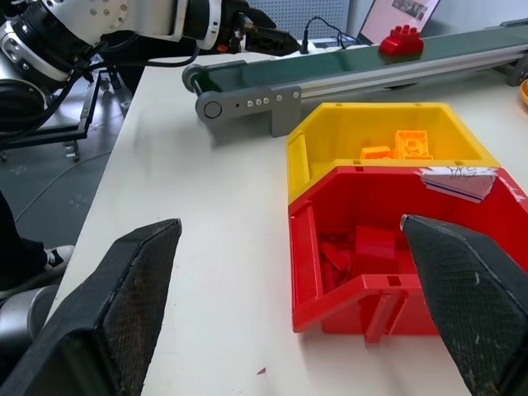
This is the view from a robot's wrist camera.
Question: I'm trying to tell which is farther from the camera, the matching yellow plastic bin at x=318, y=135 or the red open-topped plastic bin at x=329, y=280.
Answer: The matching yellow plastic bin

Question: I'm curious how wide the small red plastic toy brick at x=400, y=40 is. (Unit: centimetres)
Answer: 6.2cm

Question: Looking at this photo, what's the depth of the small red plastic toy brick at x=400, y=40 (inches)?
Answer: 19.9in

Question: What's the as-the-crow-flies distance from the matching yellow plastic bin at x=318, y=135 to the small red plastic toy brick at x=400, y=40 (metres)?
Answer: 0.272m

